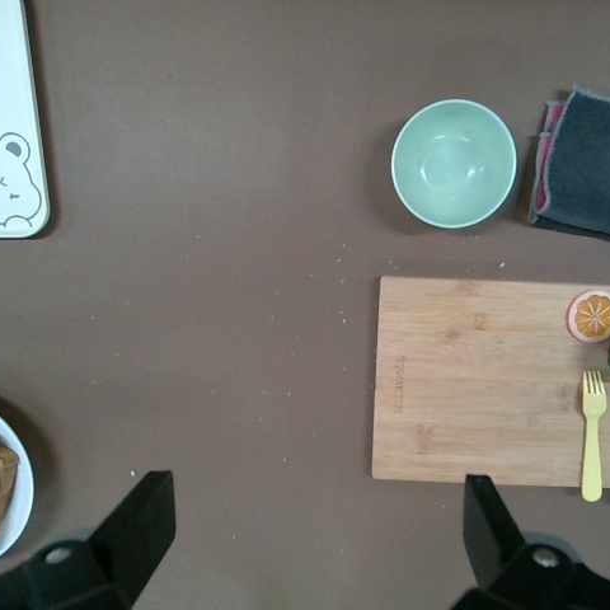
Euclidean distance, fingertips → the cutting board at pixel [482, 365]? Roughly 0.407 metres.
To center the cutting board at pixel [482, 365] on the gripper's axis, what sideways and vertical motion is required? 0.153 metres right, then 0.048 metres down.
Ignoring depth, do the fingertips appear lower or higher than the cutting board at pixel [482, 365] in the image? Lower.
